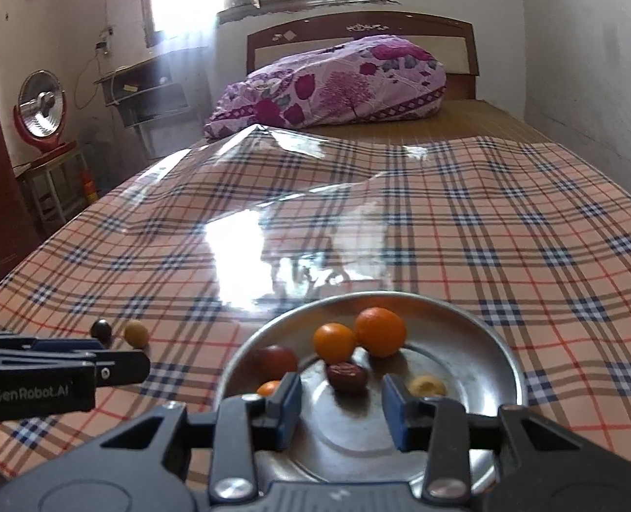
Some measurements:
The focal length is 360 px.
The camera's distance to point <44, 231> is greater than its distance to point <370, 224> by 110.1 cm.
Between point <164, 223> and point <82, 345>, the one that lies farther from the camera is point <164, 223>.
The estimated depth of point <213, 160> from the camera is 69.5 cm.
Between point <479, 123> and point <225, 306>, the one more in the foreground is point <225, 306>.
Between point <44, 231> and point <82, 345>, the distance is 196.1 cm.
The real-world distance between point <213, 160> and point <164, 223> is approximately 18.6 cm.
